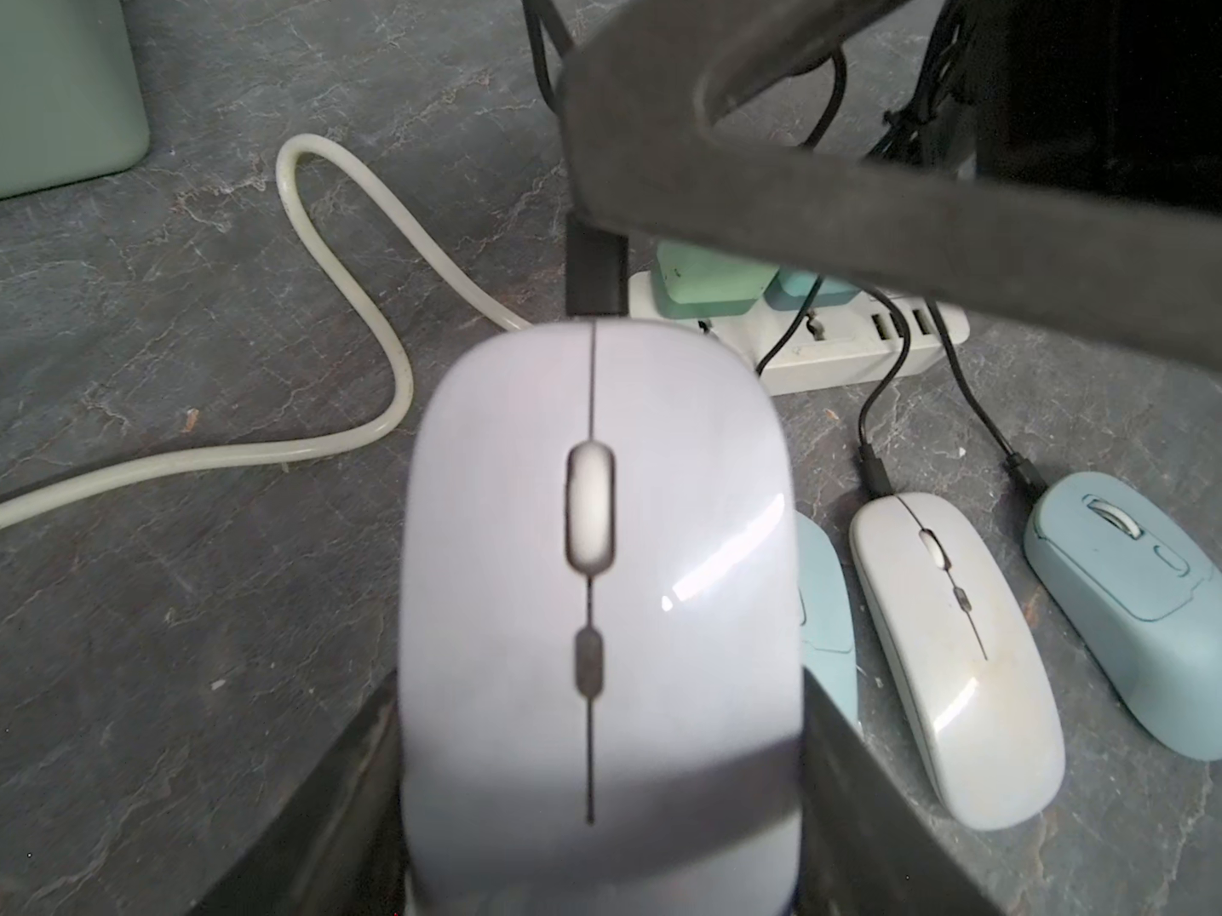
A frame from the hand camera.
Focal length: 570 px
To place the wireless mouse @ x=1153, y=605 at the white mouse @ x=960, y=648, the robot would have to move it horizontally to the left in the image.
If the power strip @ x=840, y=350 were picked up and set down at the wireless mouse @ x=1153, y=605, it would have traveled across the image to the right.
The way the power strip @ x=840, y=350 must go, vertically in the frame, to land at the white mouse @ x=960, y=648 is down.
